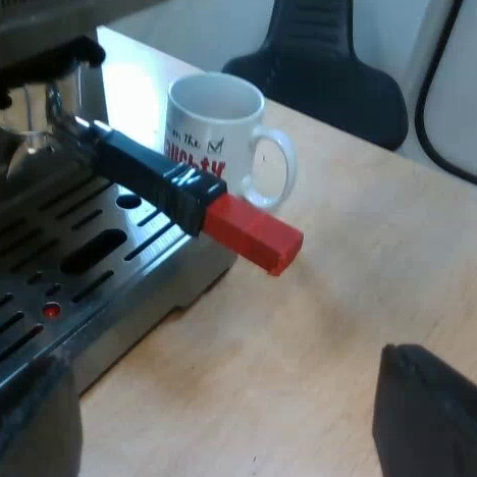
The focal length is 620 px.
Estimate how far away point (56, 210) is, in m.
0.439
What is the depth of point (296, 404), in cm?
41.3
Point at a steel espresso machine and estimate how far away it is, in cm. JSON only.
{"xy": [24, 269], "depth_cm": 39.4}
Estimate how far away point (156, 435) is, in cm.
38.3
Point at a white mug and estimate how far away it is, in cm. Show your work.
Position in the image: (215, 131)
Edges: (168, 97), (295, 168)
Span in the image = √((295 − 168)² + (168 − 97)²) = 145 px
True span ≈ 11.7 cm
Depth = focal length × true span / span in the image = 620 × 11.7 / 145 = 50.0 cm
